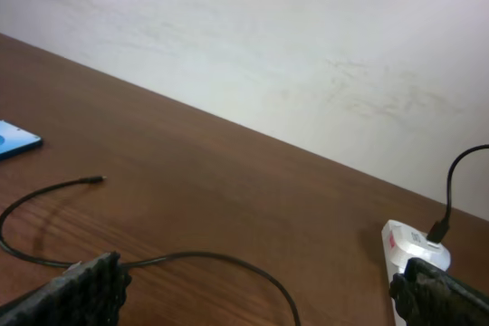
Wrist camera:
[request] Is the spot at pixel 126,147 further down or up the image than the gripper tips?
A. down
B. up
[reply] B. up
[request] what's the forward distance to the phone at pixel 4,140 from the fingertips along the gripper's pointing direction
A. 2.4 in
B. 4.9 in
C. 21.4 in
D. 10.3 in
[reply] D. 10.3 in
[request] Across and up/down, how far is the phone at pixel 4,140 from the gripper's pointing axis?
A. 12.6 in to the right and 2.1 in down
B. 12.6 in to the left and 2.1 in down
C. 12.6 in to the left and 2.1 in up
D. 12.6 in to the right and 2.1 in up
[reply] B. 12.6 in to the left and 2.1 in down
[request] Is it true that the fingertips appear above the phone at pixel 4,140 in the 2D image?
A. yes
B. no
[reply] B. no
